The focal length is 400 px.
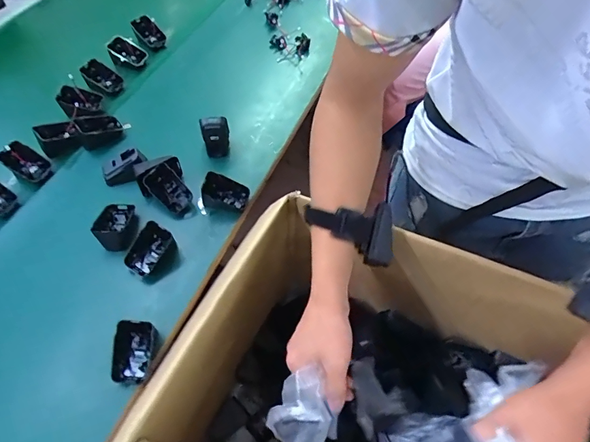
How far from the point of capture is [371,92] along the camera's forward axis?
41.1 centimetres

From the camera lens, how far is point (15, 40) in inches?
37.86

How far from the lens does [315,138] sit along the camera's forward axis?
0.438 m

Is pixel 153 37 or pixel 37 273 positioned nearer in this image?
pixel 37 273

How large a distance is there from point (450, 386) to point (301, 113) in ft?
1.646

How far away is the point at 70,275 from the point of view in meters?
0.647

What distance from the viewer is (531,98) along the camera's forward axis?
0.320 m

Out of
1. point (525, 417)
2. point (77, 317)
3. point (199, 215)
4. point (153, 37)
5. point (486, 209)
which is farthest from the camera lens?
point (153, 37)

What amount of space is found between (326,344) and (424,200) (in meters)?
0.265

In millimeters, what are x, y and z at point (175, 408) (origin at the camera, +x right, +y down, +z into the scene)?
(-128, 201, 422)

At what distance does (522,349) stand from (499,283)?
0.161 metres

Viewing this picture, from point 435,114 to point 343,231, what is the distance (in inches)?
8.68

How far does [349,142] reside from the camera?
1.387 feet

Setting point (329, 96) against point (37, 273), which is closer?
point (329, 96)

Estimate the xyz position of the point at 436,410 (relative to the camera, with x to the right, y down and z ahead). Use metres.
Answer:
(0.201, 0.270, 0.575)

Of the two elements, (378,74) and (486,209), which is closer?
(378,74)

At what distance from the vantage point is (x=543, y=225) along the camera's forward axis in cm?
53.6

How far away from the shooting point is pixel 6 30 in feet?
2.980

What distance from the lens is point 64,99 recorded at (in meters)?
0.684

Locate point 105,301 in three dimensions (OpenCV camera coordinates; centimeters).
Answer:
(-33.4, 14.2, 68.6)

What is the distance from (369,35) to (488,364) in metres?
0.509

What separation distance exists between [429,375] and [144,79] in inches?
28.30

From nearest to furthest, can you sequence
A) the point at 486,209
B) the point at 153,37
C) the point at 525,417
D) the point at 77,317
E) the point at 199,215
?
the point at 525,417
the point at 486,209
the point at 199,215
the point at 77,317
the point at 153,37
